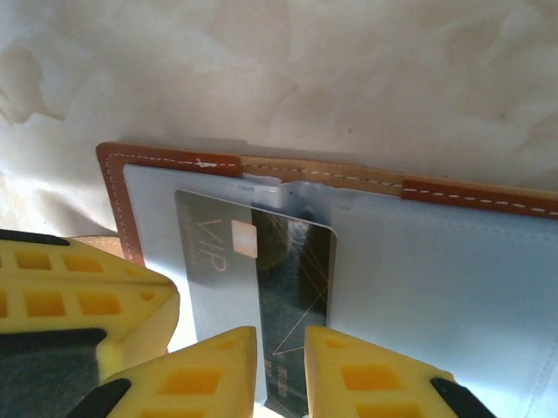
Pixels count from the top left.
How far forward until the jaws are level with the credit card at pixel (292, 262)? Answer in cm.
1.2 cm.
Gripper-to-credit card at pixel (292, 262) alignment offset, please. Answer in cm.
0.3 cm to the right; 1.8 cm up.
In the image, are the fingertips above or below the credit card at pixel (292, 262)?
Below.
